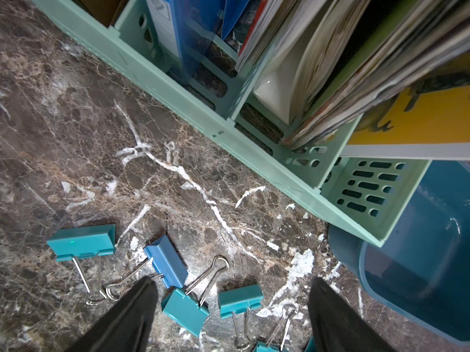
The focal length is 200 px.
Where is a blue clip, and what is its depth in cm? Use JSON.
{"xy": [168, 264], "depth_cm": 20.0}
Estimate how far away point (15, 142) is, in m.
0.179
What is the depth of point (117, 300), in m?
0.211
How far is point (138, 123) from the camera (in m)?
0.199
